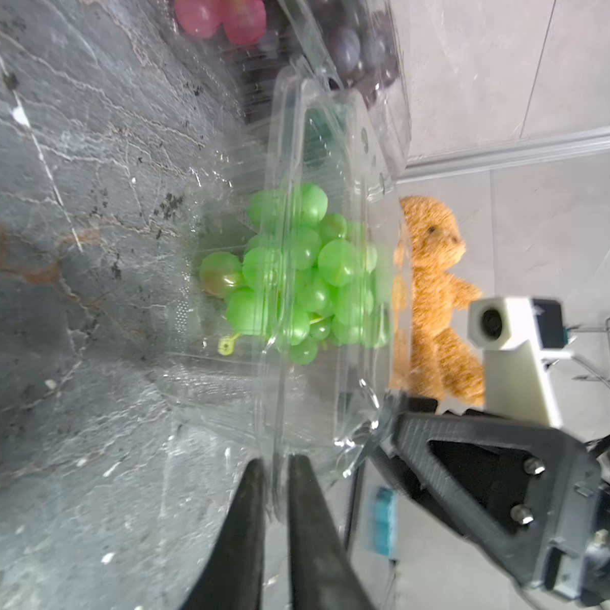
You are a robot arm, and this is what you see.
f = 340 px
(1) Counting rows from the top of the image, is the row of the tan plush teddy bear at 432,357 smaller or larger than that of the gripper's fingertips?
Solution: smaller
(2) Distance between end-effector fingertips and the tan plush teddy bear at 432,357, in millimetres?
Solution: 424
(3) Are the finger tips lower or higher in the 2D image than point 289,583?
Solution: higher
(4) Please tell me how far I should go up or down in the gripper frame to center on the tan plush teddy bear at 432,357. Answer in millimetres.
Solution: down: 194
